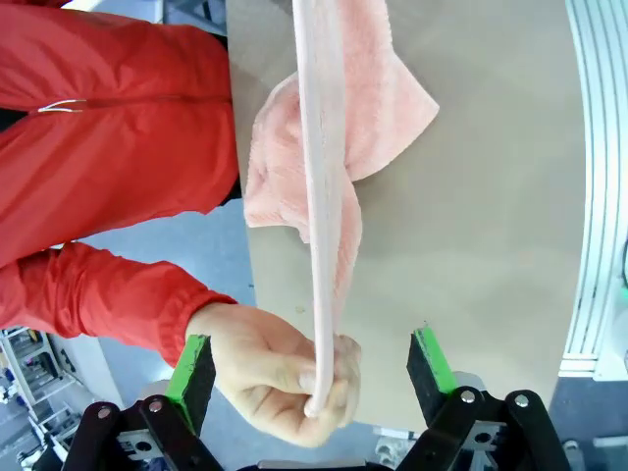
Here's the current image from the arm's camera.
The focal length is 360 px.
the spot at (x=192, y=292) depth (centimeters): 32.0
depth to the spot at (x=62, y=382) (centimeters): 361.5
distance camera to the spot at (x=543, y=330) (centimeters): 48.9
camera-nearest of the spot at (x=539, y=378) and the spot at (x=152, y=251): spot at (x=539, y=378)
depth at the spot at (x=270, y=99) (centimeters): 57.2
